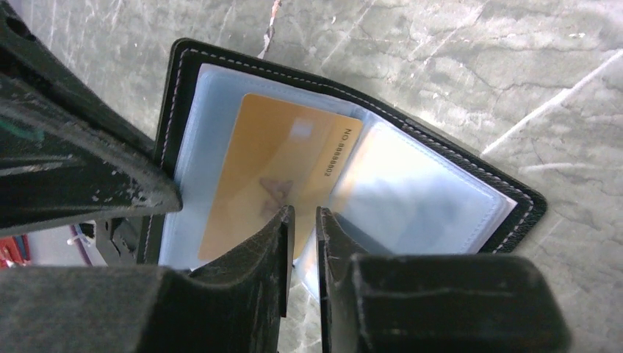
Input: With columns numbered from the left edge, is the column shift that would bring the card holder at column 436, row 204 to the centre negative or positive?
[1] negative
[2] positive
Output: [1]
Input: If you covered the left half of this photo with your hand, would most of the card holder at column 436, row 204 still be visible?
[1] no
[2] yes
Output: [2]
